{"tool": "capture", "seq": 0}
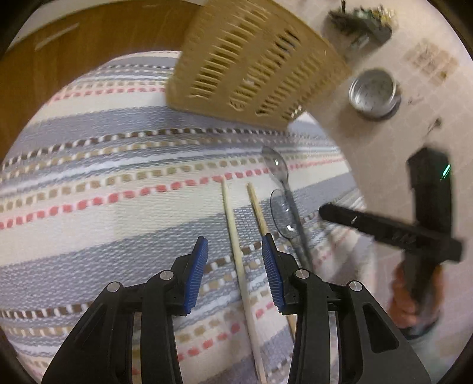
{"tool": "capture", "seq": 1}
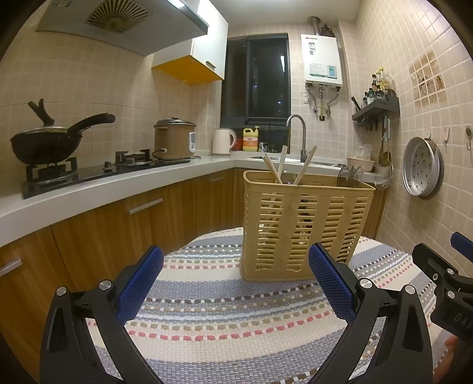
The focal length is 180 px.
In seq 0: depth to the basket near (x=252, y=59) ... 13 cm
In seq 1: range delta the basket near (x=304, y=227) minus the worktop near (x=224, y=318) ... 4 cm
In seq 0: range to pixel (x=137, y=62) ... 17 cm
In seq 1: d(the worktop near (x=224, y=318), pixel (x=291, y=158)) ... 148 cm
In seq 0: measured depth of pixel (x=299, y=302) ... 6 cm
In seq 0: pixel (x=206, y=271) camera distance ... 13 cm
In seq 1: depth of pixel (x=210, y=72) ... 116 cm
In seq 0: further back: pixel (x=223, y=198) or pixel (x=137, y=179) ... Pixel (x=223, y=198)
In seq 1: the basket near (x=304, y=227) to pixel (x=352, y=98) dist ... 134 cm
